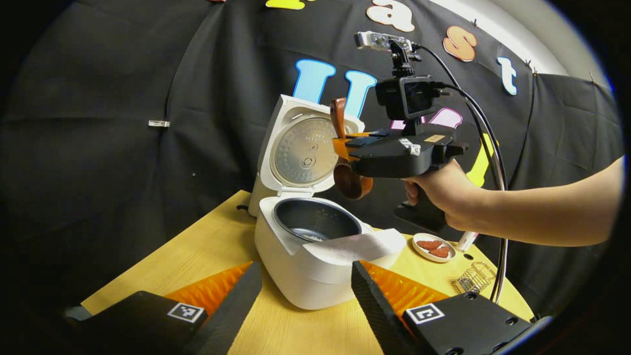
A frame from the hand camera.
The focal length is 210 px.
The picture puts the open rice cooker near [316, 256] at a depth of 0.268 m.
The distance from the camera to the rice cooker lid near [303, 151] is 0.478 m.
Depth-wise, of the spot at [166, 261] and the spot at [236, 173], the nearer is the spot at [166, 261].
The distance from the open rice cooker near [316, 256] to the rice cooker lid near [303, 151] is 0.285 m.
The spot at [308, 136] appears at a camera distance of 0.458 m.
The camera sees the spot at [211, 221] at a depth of 0.543 m.
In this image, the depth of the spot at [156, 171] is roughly 0.721 m.
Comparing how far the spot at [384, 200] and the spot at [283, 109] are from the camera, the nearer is the spot at [283, 109].
